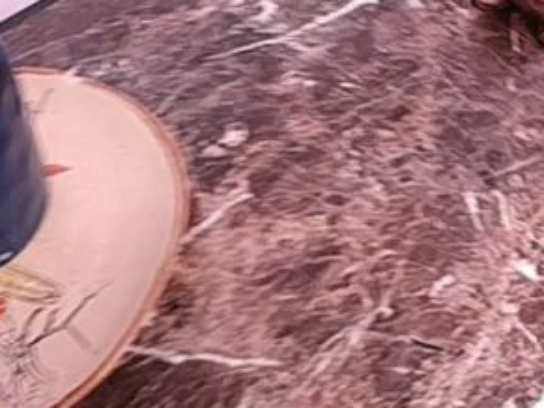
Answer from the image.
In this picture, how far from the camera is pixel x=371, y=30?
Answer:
38.8 centimeters
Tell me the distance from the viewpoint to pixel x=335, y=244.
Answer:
30.4 centimeters
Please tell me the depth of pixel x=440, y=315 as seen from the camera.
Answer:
28.5 centimeters
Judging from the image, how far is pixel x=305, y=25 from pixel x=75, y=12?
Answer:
14.8 centimeters
